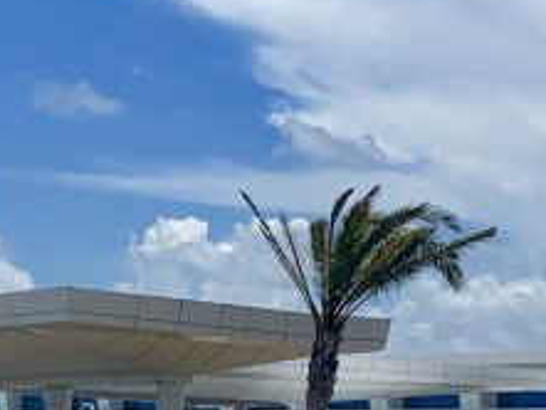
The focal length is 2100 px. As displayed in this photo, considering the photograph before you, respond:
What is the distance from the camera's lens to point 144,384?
55001 mm

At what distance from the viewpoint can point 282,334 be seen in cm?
4787

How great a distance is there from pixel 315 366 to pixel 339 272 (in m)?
2.36

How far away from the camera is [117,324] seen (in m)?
45.4

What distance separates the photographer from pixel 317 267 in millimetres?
45743

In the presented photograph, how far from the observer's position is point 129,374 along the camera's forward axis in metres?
52.3

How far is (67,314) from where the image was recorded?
4512 cm

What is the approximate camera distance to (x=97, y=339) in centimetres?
4825

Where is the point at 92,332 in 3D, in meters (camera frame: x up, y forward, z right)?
(-2.84, 47.04, -3.99)

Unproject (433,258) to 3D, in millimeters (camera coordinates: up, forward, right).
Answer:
(-1160, 45803, 3514)

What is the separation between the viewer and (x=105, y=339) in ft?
158

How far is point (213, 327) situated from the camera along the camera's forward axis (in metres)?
47.0

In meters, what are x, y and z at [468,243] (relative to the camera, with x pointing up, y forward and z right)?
(-0.84, 45.94, 4.29)
